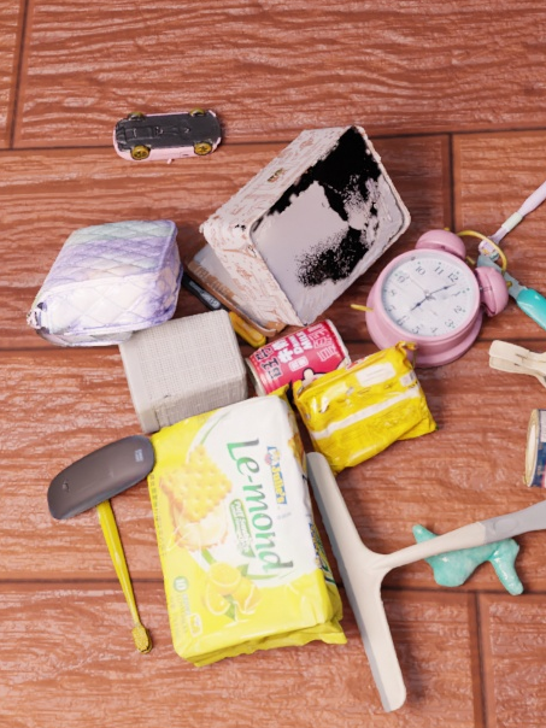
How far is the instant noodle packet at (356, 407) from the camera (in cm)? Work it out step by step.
Edges: (307, 430), (421, 386)
True span across the line of sight ≈ 11.8 cm
Apparent span = √((421 − 307)² + (430 − 386)²) = 122 px
Focal length ≈ 1110 px
Distance = focal length × true span / apparent span = 1110 × 11.8 / 122 = 107.4 cm
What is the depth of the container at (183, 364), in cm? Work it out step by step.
Edges: (128, 387), (240, 349)
True span across the line of sight ≈ 11.9 cm
Apparent span = √((240 − 128)² + (387 − 349)²) = 118 px
Distance = focal length × true span / apparent span = 1110 × 11.9 / 118 = 111.9 cm
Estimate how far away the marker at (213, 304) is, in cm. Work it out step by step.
Edges: (182, 273), (263, 345)
True span across the line of sight ≈ 11.5 cm
Apparent span = √((263 − 182)² + (345 − 273)²) = 108 px
Distance = focal length × true span / apparent span = 1110 × 11.5 / 108 = 118.2 cm
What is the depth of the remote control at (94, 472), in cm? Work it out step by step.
Edges: (47, 502), (154, 449)
True span across the line of sight ≈ 11.7 cm
Apparent span = √((154 − 47)² + (502 − 449)²) = 119 px
Distance = focal length × true span / apparent span = 1110 × 11.7 / 119 = 109.1 cm
